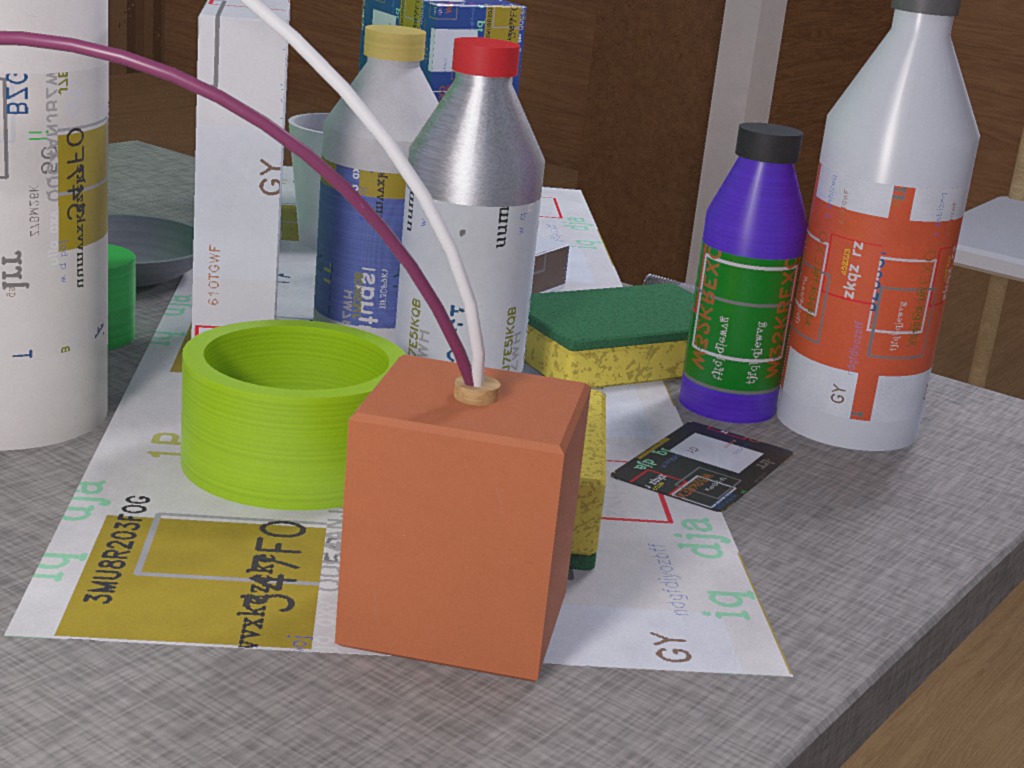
The card at (703, 466) and the bottle at (747, 281): distance?
(A) 3.7 in
(B) 8.0 in
A
Could you estimate how far the bottle at (747, 281) is from the camera?
(A) 27.5 in
(B) 51.4 in
A
I'd like the distance from the camera to the card at (703, 466).
(A) 26.3 in
(B) 43.8 in
A
